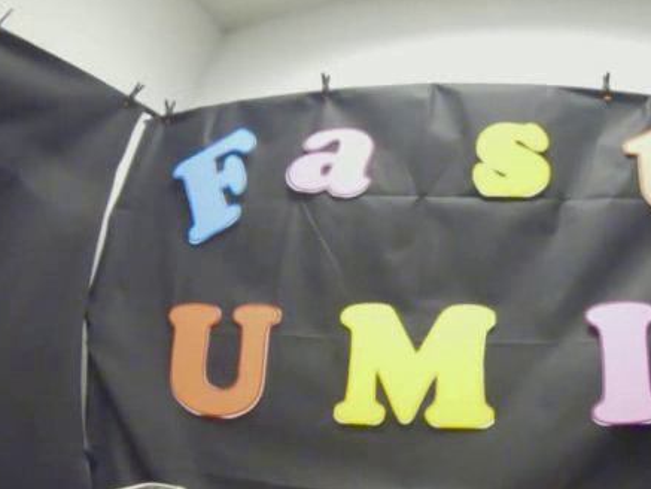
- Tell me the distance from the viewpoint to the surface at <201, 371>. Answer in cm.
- 113.7 cm.
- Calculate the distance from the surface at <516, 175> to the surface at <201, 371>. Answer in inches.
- 38.2 in.
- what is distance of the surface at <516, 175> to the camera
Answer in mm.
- 1173 mm.
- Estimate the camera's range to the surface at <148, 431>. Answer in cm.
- 109.0 cm.
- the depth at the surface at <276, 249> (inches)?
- 49.2 in.
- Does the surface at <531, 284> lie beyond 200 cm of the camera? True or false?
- False.
